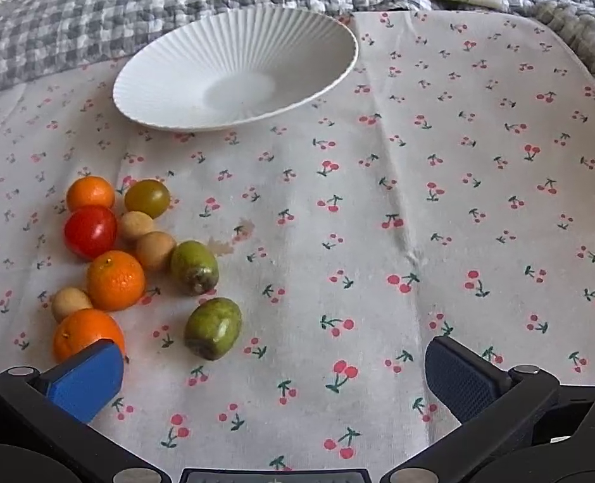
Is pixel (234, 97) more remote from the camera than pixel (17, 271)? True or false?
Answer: true
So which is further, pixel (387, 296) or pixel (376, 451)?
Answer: pixel (387, 296)
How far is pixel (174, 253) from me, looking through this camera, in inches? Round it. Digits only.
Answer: 11
